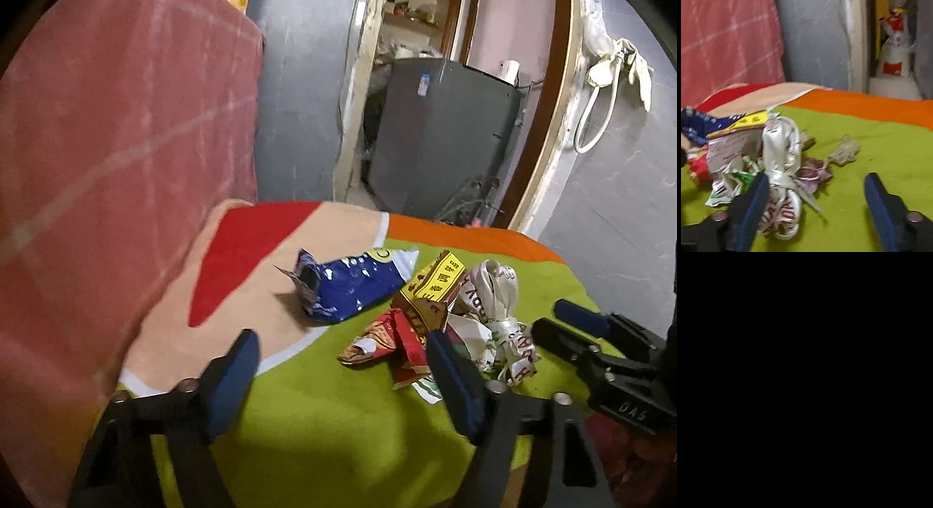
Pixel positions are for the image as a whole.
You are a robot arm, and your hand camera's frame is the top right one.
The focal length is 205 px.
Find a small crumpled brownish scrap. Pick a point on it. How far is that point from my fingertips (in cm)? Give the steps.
Where the fingertips would meet: pixel (815, 179), depth ≈ 12.9 cm
Small crumpled brownish scrap: pixel (845, 151), depth ≈ 19.0 cm
Ahead = object depth − fingertip depth = 19.0 − 12.9 = 6.1 cm
Right of the fingertips ≈ 2.9 cm
Down from the fingertips ≈ -1.0 cm
Straight-line distance = √(ahead² + right² + down²) = √(6.1² + 2.9² + (-1.0)²) = 6.8 cm
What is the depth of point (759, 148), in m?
0.184
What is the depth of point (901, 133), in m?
0.202
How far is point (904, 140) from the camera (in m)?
0.195
